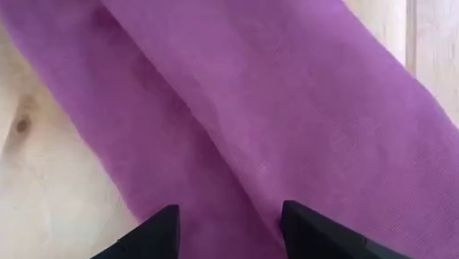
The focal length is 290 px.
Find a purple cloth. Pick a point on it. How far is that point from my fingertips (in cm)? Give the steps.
Where the fingertips would meet: pixel (229, 217), depth: about 11.0 cm
Purple cloth: pixel (242, 104), depth: about 12.7 cm
Forward = object depth - fingertip depth = 12.7 - 11.0 = 1.7 cm
Right of the fingertips: about 0.7 cm
Down from the fingertips: about -4.5 cm
Straight-line distance = sqrt(forward^2 + right^2 + down^2) = sqrt(1.7^2 + 0.7^2 + (-4.5)^2) = 4.9 cm
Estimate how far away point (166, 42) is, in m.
0.132
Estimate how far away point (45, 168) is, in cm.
12.1
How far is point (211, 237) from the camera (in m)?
0.115
